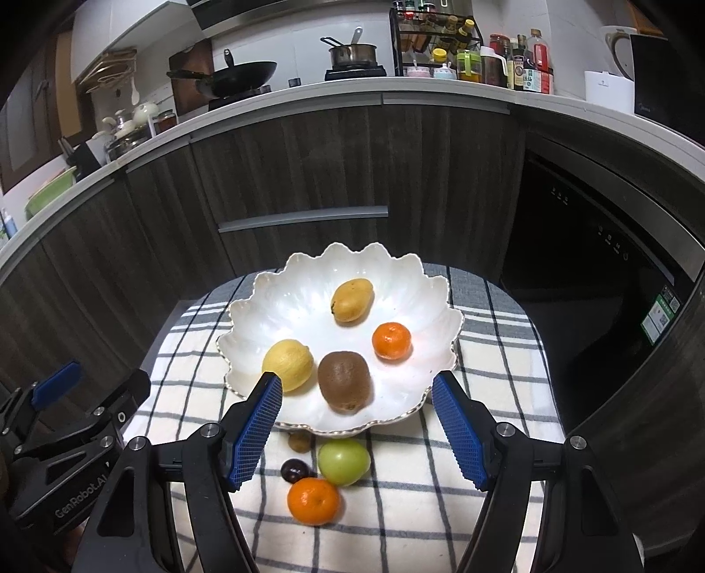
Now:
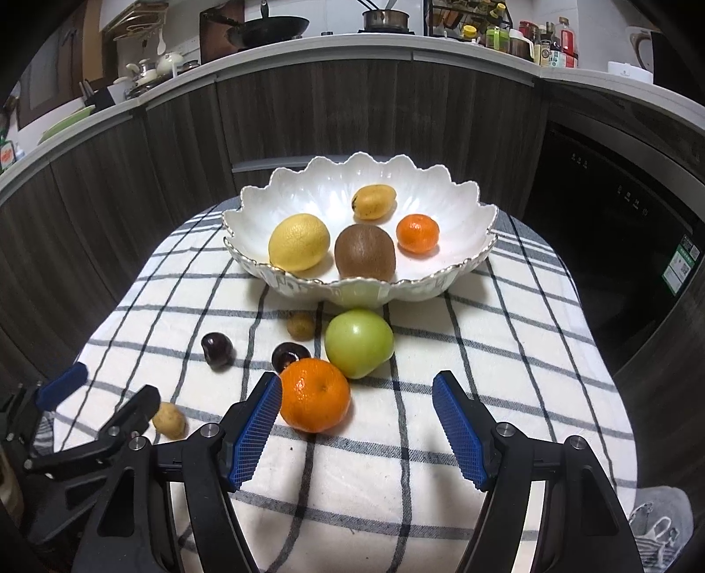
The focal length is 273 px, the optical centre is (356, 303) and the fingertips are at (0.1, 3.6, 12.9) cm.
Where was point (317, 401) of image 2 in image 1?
[316, 510]
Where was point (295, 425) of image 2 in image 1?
[304, 522]
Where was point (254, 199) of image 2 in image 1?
[242, 312]
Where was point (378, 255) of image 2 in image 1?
[355, 385]
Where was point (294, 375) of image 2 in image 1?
[298, 492]
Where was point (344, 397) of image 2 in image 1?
[335, 504]
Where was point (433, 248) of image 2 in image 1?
[406, 353]
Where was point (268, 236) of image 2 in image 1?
[260, 357]
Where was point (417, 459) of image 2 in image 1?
[391, 536]
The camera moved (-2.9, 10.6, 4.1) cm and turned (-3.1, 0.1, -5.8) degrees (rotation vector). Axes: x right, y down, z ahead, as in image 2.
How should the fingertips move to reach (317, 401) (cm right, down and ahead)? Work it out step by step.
Match in image 1: (316, 510)
Lens distortion: too large to triangulate
Depth by eye: about 14.7 cm
Right of the camera: about -2.2 cm
Down from the camera: about 5.6 cm
Offset = (right, down, depth) - fingertips = (-2.2, 5.6, 14.7) - (0.1, 3.6, 12.9) = (-2.3, 2.0, 1.8) cm
Would closing now pinch that exact spot? no
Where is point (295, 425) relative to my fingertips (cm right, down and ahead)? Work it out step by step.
Match in image 1: (304, 522)
Lens distortion: too large to triangulate
Depth by eye: about 14.9 cm
Right of the camera: about -3.7 cm
Down from the camera: about 7.3 cm
Offset = (right, down, depth) - fingertips = (-3.7, 7.3, 14.9) - (0.1, 3.6, 12.9) = (-3.8, 3.7, 2.0) cm
Would closing now pinch that exact spot? no
